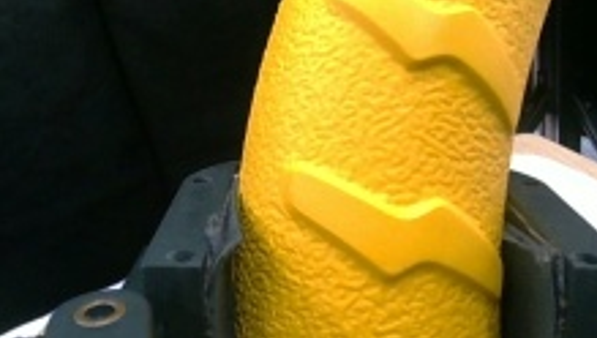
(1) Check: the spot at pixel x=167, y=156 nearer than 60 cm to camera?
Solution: No.
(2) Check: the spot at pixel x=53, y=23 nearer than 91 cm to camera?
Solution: No.
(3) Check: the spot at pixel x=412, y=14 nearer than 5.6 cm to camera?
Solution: No.
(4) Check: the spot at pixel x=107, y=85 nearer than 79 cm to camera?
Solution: No.
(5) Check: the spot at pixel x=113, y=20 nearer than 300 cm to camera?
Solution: Yes.
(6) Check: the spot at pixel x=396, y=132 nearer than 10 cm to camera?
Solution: Yes.
